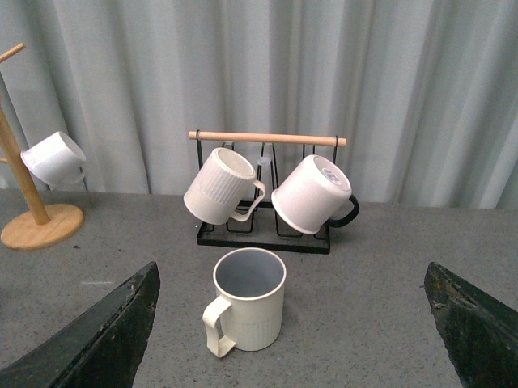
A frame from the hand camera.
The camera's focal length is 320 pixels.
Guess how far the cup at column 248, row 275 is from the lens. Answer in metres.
0.420 m
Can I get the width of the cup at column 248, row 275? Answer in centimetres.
7.7 cm
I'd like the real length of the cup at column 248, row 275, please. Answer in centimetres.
11.9 cm
